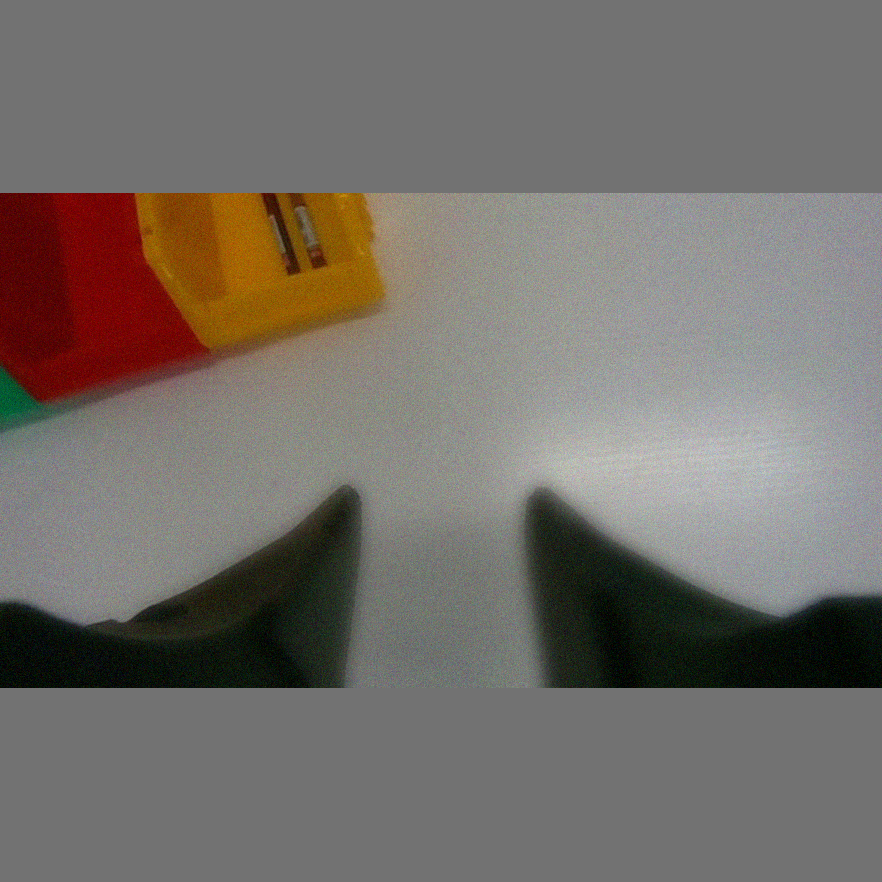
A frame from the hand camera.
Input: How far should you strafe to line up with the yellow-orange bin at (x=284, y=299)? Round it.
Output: left 10 cm
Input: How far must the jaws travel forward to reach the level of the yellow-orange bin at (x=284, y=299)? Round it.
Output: 21 cm
